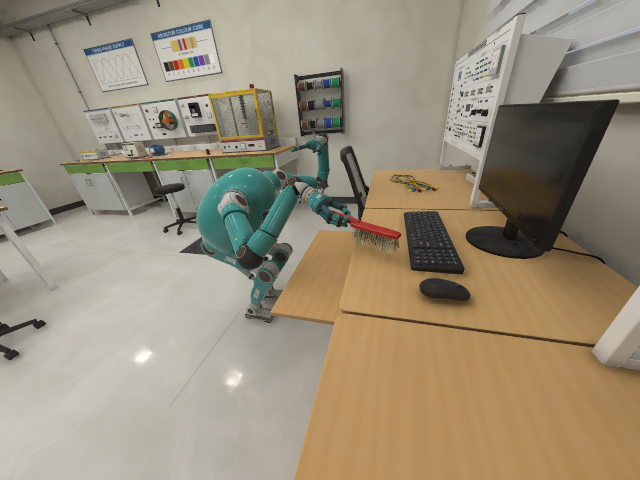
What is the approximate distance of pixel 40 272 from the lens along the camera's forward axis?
1.94 meters

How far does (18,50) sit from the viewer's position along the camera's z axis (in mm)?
3589

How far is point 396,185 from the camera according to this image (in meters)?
1.41

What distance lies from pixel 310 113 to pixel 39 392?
327.9cm

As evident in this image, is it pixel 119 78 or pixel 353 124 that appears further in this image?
pixel 119 78

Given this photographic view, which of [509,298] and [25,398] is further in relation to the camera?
[25,398]

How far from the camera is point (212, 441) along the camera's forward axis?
0.96 meters

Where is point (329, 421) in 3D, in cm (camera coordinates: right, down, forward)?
(1.4, 27.6, 34.9)

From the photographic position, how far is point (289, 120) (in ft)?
10.02

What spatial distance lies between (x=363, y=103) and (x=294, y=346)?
2.74m

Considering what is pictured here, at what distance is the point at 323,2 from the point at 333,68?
1.893 feet

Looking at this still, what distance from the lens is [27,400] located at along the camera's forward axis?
1178mm

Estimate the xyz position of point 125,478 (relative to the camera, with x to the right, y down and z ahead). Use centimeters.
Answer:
(-74.6, 91.4, 88.0)

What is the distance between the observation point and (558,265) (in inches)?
24.67

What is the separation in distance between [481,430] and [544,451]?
2.76 inches

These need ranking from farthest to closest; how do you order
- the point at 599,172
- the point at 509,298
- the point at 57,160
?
the point at 57,160
the point at 599,172
the point at 509,298

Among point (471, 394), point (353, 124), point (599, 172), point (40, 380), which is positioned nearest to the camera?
point (471, 394)

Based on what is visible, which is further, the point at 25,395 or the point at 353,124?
the point at 353,124

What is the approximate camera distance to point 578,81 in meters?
0.72

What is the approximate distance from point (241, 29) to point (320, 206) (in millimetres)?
3207

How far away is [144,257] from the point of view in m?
2.43

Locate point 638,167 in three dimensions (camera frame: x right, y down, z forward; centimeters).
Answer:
(81.4, -18.5, 58.7)

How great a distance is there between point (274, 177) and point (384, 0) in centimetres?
241.7
